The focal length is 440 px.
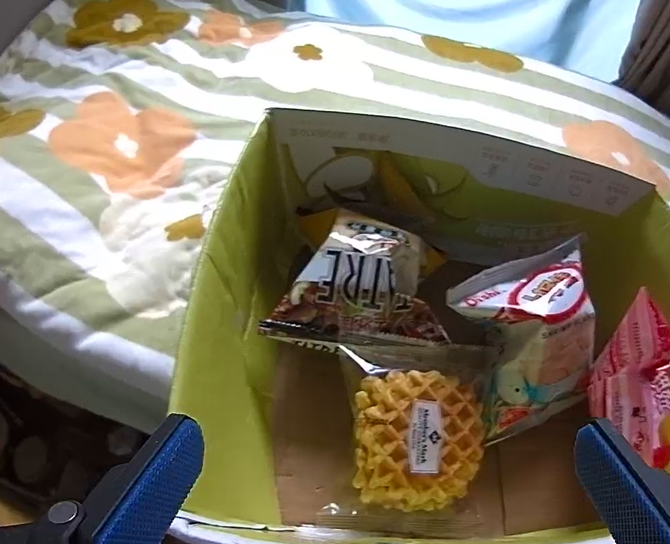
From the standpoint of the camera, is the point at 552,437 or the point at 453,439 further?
the point at 552,437

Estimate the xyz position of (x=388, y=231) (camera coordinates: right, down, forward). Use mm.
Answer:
(34, -26, 285)

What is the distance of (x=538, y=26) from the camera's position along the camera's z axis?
3.898 feet

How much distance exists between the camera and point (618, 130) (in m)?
0.89

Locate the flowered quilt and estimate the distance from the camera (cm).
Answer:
(105, 143), 63.9 cm

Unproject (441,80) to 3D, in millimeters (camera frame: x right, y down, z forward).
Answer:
(229, -436, 910)

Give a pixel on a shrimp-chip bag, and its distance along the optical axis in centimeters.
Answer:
[541, 322], 23.5 centimeters

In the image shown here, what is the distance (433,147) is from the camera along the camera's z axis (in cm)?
29.5

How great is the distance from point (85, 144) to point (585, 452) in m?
0.74

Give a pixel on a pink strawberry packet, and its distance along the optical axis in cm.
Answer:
[635,379], 20.3 cm

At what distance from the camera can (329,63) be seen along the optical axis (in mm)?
899

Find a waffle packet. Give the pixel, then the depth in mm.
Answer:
[416,440], 232 mm

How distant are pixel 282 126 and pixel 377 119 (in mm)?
64

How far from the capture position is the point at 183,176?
0.67 meters

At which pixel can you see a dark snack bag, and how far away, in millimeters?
(363, 285), 259 millimeters

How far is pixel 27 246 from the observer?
1.574ft

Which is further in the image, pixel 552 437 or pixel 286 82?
pixel 286 82

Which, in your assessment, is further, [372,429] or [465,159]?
[465,159]

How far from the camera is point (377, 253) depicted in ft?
0.88

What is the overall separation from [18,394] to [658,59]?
202.5cm

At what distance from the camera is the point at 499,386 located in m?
0.26

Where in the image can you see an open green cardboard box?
(219, 300)

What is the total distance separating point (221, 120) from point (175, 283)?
365 mm
